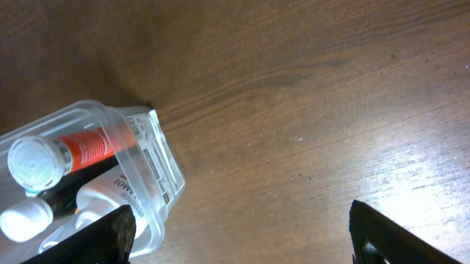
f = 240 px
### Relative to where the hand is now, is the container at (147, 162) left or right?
Left, I think.

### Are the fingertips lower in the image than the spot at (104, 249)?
No.

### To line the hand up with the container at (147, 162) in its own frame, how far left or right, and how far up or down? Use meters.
It's 0.076 meters left and 0.042 meters down.

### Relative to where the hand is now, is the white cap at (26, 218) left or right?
Left, I think.

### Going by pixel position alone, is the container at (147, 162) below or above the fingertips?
The container at (147, 162) appears above the fingertips in the shot.

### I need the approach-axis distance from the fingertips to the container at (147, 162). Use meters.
Looks like 0.108 meters.

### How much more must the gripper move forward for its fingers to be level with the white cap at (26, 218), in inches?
That'd be 2.7 inches.

